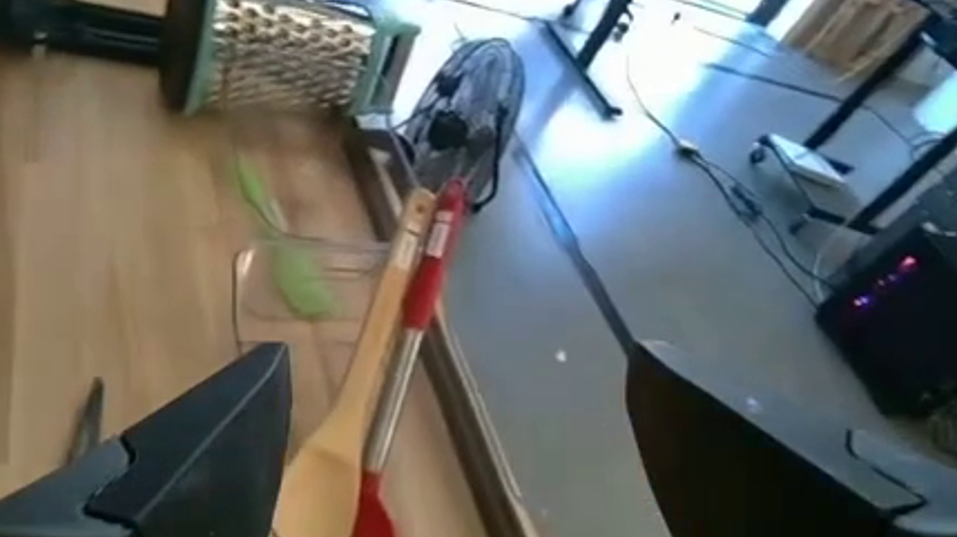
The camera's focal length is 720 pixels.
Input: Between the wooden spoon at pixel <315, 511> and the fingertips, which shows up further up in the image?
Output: The fingertips
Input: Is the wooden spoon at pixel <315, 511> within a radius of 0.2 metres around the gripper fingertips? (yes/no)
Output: No
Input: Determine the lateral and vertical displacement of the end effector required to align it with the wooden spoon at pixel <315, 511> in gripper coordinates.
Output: Left by 0.064 metres / down by 0.265 metres
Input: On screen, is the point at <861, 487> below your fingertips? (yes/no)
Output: Yes
